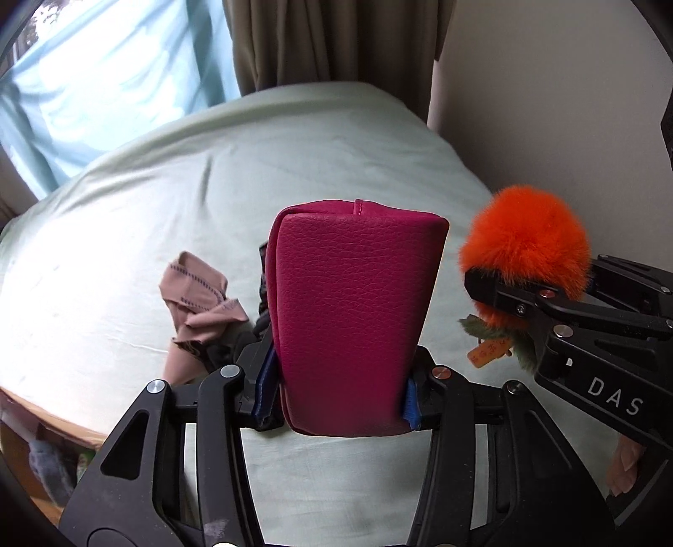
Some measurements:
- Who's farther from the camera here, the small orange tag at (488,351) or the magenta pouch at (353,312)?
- The small orange tag
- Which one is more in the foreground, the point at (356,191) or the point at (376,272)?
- The point at (376,272)
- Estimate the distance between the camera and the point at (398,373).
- 8.1 cm
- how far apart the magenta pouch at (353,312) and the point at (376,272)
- 1.4 cm
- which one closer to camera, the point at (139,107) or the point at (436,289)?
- The point at (436,289)
